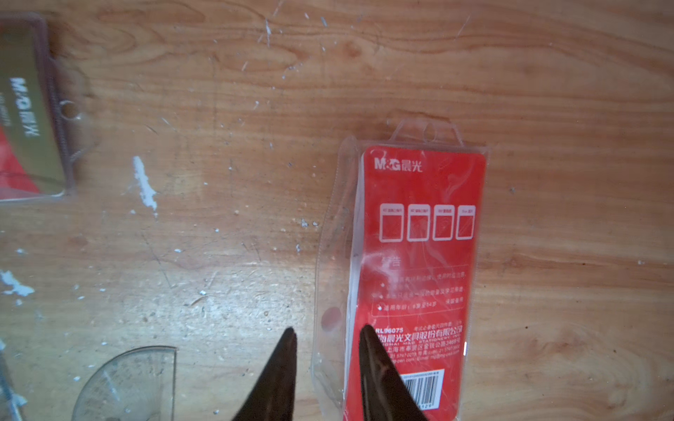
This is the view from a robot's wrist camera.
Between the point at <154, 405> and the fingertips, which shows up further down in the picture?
The point at <154, 405>

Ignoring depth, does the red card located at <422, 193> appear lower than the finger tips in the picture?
No

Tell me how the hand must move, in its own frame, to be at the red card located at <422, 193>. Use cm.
Right by 5 cm, up by 4 cm, forward by 5 cm

